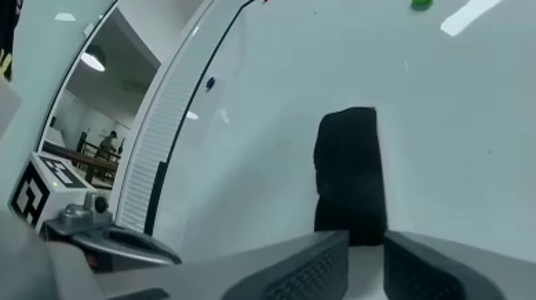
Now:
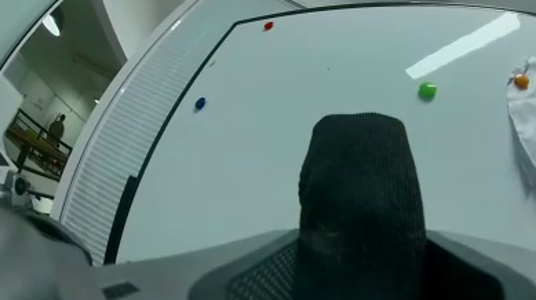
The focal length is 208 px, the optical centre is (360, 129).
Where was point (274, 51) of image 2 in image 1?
[276, 21]
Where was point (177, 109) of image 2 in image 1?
[195, 95]
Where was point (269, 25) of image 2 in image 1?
out of view
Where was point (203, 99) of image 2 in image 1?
[212, 78]
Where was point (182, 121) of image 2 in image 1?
[199, 104]
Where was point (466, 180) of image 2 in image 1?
[486, 94]
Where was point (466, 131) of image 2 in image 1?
[480, 31]
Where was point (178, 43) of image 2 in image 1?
[201, 44]
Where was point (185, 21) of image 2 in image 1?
[204, 23]
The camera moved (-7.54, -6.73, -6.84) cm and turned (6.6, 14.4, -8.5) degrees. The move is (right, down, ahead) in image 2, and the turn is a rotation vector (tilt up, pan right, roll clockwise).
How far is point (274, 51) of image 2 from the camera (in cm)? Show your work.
Same point in image 1: (276, 21)
Lens distortion: too large to triangulate
Depth ~ 49.8 cm
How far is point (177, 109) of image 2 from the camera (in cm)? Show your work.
Same point in image 1: (195, 95)
Lens distortion: too large to triangulate
Depth ~ 45.3 cm
